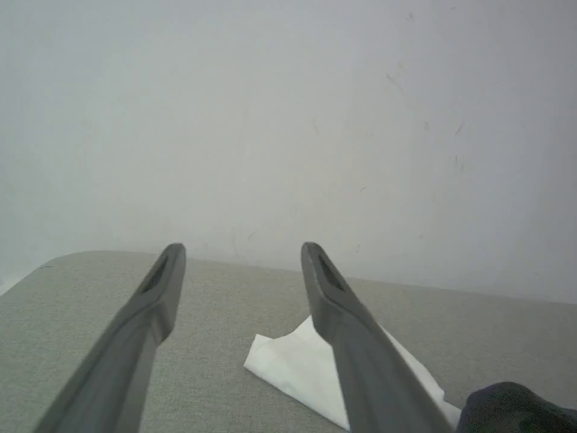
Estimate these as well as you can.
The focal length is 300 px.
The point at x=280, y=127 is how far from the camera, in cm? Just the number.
53.4
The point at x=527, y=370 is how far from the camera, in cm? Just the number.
35.6
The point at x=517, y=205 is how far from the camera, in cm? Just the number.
64.8
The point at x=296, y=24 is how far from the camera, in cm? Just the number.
47.1
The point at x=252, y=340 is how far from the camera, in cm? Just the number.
31.4
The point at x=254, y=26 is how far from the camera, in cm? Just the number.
46.5
